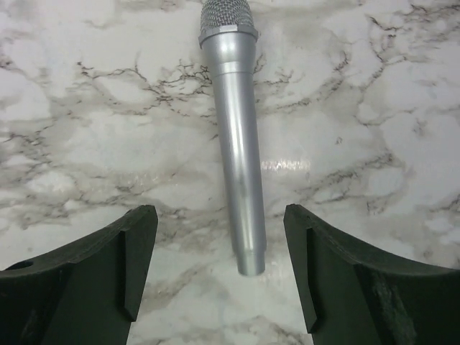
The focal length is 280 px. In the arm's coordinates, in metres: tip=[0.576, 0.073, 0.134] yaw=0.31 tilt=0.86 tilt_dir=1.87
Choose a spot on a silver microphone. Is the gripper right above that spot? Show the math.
Silver microphone: at (227, 39)
Going straight down, the gripper lands at: (224, 194)
Gap right in the image ≈ 0.004 m
Gap up in the image ≈ 0.124 m
Image right, in the arm's axes = (cos(yaw), sin(yaw)) = (cos(0.31), sin(0.31)) = (0.952, 0.305)
Image up, in the arm's axes = (-sin(yaw), cos(yaw)) = (-0.305, 0.952)
Move = gap right × image right + gap up × image up = 0.004 × (0.952, 0.305) + 0.124 × (-0.305, 0.952) = (-0.034, 0.119) m
Goal = tip + move = (0.576, 0.073) + (-0.034, 0.119) = (0.542, 0.192) m
Distance to move = √((-0.034)² + 0.119²) = 0.124 m
Lined up (within 0.02 m)? 0.124 ≥ 0.02, so no
